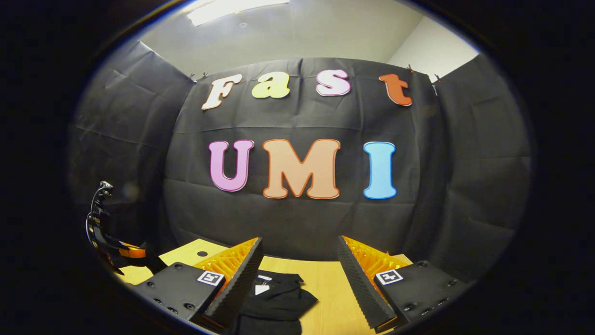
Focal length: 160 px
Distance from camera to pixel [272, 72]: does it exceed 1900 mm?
no
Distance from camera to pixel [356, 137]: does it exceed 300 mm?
yes
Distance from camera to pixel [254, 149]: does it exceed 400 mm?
yes
